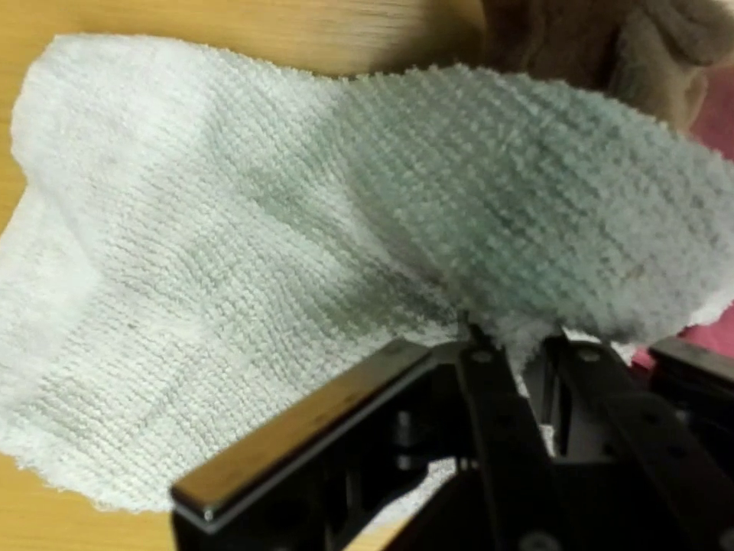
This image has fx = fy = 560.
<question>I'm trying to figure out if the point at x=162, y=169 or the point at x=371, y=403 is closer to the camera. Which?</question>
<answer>The point at x=371, y=403.</answer>
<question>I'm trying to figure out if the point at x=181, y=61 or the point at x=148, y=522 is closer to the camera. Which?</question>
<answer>The point at x=181, y=61.</answer>
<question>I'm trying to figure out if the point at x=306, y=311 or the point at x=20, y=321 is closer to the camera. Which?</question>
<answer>The point at x=306, y=311.</answer>
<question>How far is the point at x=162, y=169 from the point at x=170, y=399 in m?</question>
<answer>0.086 m.</answer>
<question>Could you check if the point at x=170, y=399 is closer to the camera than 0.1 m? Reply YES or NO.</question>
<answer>NO.</answer>
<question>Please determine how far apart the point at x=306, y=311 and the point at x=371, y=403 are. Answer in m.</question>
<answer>0.088 m.</answer>
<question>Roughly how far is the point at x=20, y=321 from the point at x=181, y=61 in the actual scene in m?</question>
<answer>0.128 m.</answer>
